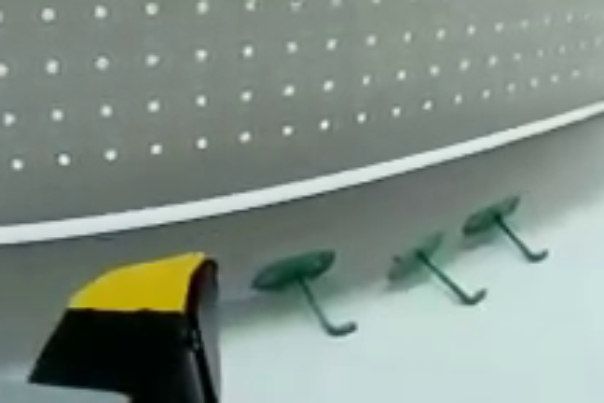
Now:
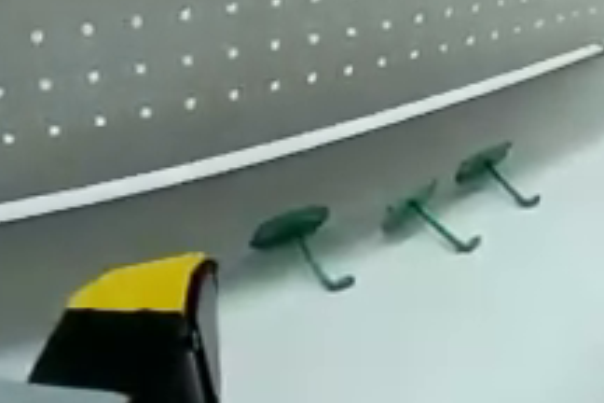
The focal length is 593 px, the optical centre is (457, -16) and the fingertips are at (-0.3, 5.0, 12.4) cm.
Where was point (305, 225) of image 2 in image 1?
[309, 269]
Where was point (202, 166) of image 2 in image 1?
[209, 205]
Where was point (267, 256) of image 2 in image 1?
[269, 298]
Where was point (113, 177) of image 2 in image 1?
[120, 209]
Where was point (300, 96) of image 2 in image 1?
[312, 141]
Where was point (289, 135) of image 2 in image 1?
[298, 179]
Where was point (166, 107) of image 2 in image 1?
[177, 145]
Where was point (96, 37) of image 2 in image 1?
[110, 72]
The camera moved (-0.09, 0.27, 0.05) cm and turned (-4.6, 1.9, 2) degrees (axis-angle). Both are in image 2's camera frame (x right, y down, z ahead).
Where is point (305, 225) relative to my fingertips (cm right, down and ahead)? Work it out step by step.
In image 1: (309, 269)
Lens distortion: too large to triangulate
Depth ≈ 27.9 cm
Right of the camera ≈ -7.8 cm
Down from the camera ≈ 12.3 cm
Offset = (right, down, depth) − fingertips = (-7.8, 12.3, 27.9) − (-0.3, 5.0, 12.4) = (-7.5, 7.3, 15.5) cm
Would closing now pinch that exact spot? no
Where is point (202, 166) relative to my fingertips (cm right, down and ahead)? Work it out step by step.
In image 1: (209, 205)
Lens distortion: too large to triangulate
Depth ≈ 30.7 cm
Right of the camera ≈ -14.7 cm
Down from the camera ≈ 10.4 cm
Offset = (right, down, depth) − fingertips = (-14.7, 10.4, 30.7) − (-0.3, 5.0, 12.4) = (-14.4, 5.4, 18.3) cm
Would closing now pinch that exact spot? no
